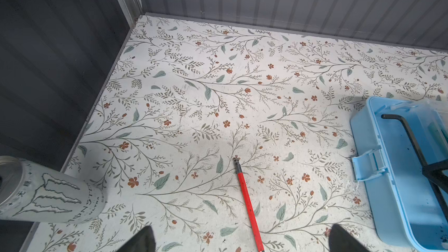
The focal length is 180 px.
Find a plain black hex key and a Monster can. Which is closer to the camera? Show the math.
Plain black hex key: pixel (386, 116), depth ≈ 39.2 cm
Monster can: pixel (35, 194), depth ≈ 18.9 cm
Comparison: 18.9 < 39.2
Closer: Monster can
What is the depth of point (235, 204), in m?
0.323
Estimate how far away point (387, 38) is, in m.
0.611
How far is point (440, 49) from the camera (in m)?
0.631
